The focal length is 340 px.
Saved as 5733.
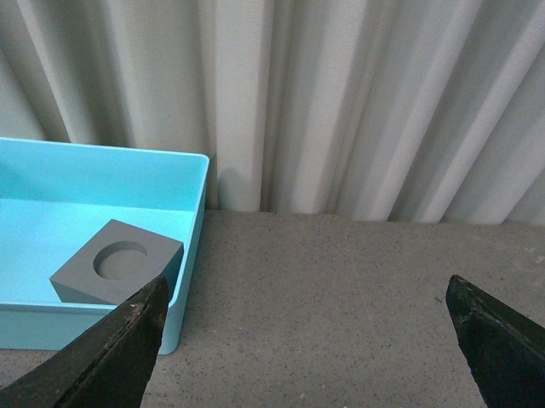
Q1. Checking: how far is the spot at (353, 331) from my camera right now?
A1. The camera is separated from the spot at (353, 331) by 0.40 metres.

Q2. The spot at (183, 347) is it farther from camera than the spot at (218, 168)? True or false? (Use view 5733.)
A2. False

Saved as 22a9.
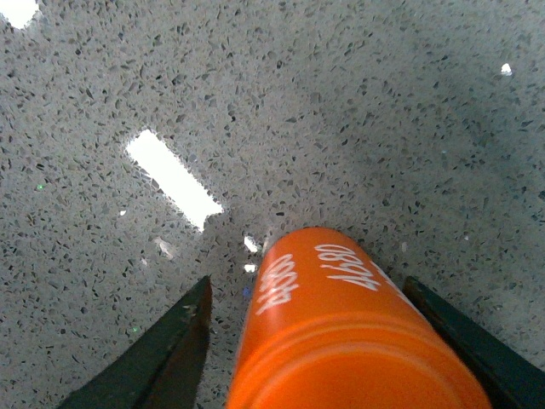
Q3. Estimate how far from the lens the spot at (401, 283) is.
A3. The scene depth at the spot at (401, 283) is 0.13 metres.

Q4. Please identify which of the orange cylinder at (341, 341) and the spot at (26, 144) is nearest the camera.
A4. Depth-wise, of the orange cylinder at (341, 341) and the spot at (26, 144), the nearer is the orange cylinder at (341, 341).

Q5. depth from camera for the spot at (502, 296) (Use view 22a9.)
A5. Along the camera's viewing axis, the spot at (502, 296) is 0.13 metres out.

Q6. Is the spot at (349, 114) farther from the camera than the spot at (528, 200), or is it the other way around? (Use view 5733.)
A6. Depth comparison of the spot at (349, 114) and the spot at (528, 200): the farther is the spot at (528, 200).

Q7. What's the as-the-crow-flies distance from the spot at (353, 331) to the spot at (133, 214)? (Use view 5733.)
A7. Measured in 3D, the distance from the spot at (353, 331) to the spot at (133, 214) is 0.34 metres.

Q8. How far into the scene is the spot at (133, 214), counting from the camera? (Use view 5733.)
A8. The camera is separated from the spot at (133, 214) by 0.50 metres.

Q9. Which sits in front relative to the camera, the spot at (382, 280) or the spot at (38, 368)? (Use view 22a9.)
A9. Checking the spot at (382, 280) against the spot at (38, 368), the one with less depth is the spot at (382, 280).

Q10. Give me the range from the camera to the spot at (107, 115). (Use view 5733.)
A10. Looking through the camera, the spot at (107, 115) is about 0.47 metres away.

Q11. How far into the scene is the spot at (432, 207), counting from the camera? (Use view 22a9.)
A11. The scene depth at the spot at (432, 207) is 0.13 metres.

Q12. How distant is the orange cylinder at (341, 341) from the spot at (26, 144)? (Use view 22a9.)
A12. Straight-line distance, the spot at (26, 144) to the orange cylinder at (341, 341): 0.13 metres.

